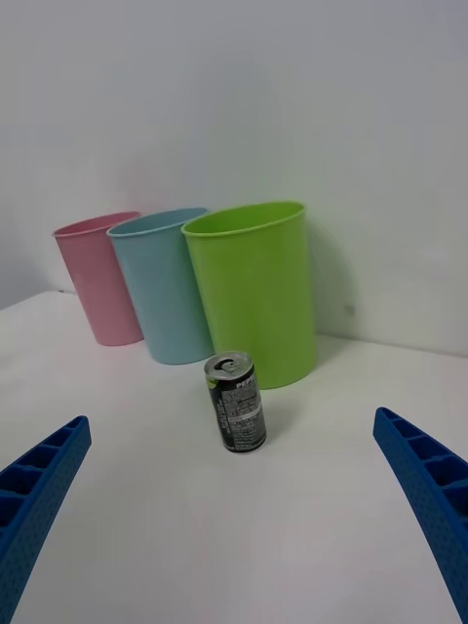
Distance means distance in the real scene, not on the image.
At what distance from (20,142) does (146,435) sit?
78.8cm

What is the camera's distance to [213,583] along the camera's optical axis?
11.95 inches

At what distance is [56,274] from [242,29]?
32.64 inches

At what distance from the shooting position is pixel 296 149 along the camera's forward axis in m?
0.519

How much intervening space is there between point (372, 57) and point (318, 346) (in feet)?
1.260

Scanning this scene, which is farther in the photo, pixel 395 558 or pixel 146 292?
pixel 146 292

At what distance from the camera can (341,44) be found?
1.423 feet

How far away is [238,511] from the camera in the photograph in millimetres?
359

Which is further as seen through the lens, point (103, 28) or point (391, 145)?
point (103, 28)

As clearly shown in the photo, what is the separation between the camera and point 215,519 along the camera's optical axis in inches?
14.03

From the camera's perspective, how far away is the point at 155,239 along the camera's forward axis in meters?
0.536

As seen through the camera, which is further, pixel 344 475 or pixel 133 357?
pixel 133 357

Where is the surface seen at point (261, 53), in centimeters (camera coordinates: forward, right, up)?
(48.7, 4.1, 33.7)

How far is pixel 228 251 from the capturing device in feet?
1.459

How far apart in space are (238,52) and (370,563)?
591 millimetres

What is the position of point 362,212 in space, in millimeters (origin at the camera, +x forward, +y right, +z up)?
(507, 175, 137)

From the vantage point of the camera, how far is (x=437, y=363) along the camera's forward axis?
0.508 metres
